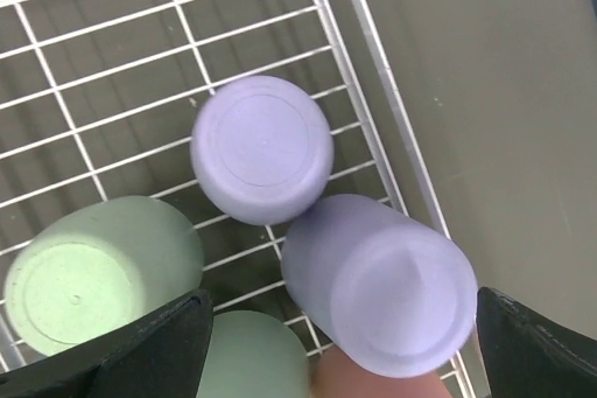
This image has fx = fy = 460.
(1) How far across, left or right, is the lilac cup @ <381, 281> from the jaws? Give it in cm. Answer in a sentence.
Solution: To be in line with the lilac cup @ <381, 281>, the fingertips should slide 1.5 centimetres to the right.
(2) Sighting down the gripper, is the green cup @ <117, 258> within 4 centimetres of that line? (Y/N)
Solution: N
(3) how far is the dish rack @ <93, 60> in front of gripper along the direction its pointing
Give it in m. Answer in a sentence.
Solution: Looking down the gripper's axis, the fingertips are behind the dish rack @ <93, 60> by 0.208 metres.
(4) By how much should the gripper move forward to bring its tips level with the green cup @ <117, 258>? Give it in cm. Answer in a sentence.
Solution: Only counting the approach direction, the green cup @ <117, 258> is forward of the fingertip plane by 2.7 centimetres.
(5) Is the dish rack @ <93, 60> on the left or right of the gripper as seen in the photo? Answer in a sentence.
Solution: Aligning the TCP with the dish rack @ <93, 60> requires a shift to the left.
